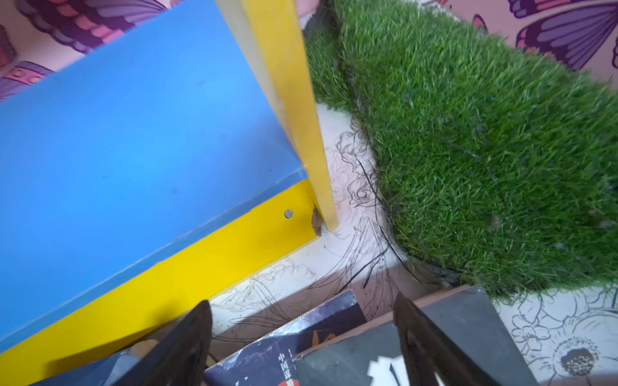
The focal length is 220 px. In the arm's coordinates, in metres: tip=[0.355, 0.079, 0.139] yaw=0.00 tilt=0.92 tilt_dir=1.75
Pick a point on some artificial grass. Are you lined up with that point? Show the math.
Artificial grass: at (492, 130)
Spot straight below the gripper: (332, 306)
Offset right in the picture ≈ 0.149 m
Offset up in the picture ≈ 0.130 m
Picture right, in the arm's axes = (cos(yaw), sin(yaw)) = (cos(0.00), sin(0.00)) = (1.000, 0.000)
Picture up, in the arm's axes = (-sin(yaw), cos(yaw)) = (0.000, 1.000)
Move = offset right · picture right + offset up · picture up = 0.149 · (1.000, 0.000) + 0.130 · (0.000, 1.000) = (0.149, 0.130) m
Target = tip + move = (0.355, 0.079) + (0.149, 0.130) = (0.504, 0.209) m
Distance to move = √(0.149² + 0.130²) = 0.198 m
Lined up (within 0.02 m)? 0.198 ≥ 0.02, so no
